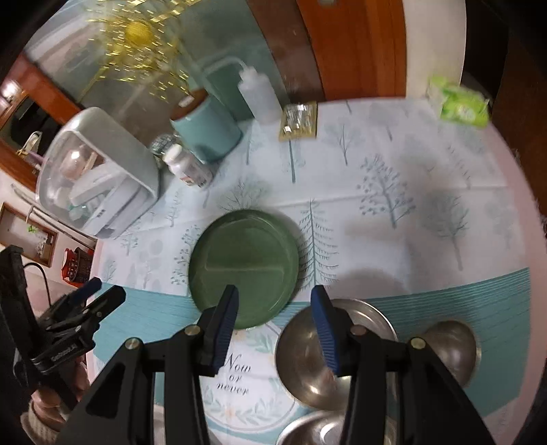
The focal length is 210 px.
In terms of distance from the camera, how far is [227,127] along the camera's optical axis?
366 millimetres

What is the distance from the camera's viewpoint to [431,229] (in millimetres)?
229

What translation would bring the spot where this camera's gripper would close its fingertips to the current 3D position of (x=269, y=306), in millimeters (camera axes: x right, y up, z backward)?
(-8, -56, -133)

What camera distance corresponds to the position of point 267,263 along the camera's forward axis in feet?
0.94

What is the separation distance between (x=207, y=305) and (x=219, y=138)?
303 millimetres

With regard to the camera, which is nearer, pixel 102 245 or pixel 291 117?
pixel 291 117

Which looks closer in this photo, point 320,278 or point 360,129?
point 320,278

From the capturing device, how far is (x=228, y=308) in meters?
0.10

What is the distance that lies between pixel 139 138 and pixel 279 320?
2.135ft

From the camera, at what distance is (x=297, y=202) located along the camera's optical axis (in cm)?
31.2

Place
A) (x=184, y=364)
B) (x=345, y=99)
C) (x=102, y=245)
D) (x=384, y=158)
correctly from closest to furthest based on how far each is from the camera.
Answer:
(x=184, y=364)
(x=384, y=158)
(x=345, y=99)
(x=102, y=245)

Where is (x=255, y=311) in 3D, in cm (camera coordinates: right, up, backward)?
(-2.5, -10.1, -26.7)

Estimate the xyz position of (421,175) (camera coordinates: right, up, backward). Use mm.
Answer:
(230, 94, -257)

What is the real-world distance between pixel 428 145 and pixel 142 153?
0.60m

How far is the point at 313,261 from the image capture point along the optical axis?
0.27 meters

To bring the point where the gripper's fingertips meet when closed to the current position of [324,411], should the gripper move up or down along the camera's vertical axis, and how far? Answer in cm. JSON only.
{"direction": "down", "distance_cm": 13.6}

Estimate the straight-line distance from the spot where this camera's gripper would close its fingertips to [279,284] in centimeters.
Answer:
14.5

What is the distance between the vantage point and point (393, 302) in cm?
21.8

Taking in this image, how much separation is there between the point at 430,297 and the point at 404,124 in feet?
1.01

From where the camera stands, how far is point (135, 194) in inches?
15.33

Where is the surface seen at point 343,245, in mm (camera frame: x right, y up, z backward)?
(91, -13, -266)

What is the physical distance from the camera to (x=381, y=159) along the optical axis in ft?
0.95

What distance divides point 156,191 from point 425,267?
527mm

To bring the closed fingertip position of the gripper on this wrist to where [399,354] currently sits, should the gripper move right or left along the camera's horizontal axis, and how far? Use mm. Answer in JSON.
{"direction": "right", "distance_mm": 48}

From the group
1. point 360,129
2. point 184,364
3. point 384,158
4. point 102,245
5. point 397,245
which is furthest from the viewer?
point 102,245

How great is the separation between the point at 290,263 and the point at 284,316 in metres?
0.07

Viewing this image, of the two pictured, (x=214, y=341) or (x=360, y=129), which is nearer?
(x=214, y=341)
